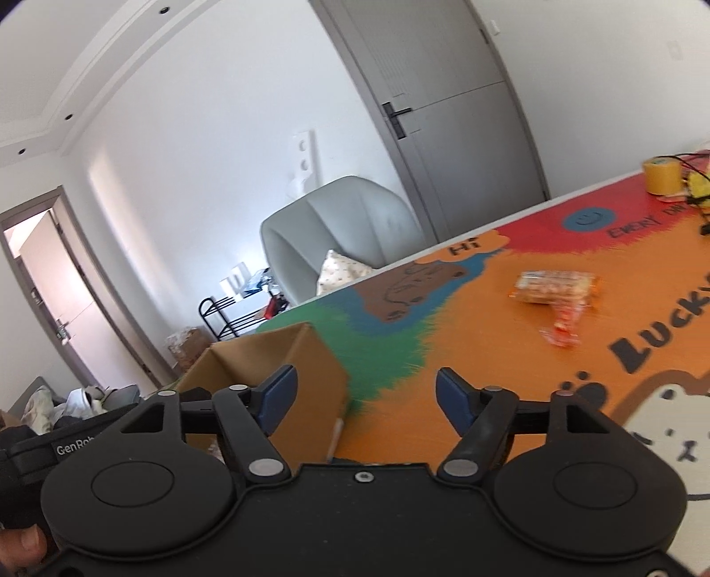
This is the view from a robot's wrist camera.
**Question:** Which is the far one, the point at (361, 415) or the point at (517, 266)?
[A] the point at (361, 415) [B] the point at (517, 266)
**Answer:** [B] the point at (517, 266)

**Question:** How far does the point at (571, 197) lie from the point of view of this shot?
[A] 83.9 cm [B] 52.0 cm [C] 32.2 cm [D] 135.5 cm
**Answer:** [B] 52.0 cm

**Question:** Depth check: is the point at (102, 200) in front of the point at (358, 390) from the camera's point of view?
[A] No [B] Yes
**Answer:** [A] No

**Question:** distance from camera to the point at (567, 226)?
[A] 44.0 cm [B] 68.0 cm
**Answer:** [A] 44.0 cm

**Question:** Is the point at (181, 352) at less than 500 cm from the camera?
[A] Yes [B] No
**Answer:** [A] Yes

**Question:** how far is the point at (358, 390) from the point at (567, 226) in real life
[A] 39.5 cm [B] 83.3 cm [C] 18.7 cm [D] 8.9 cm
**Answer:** [A] 39.5 cm

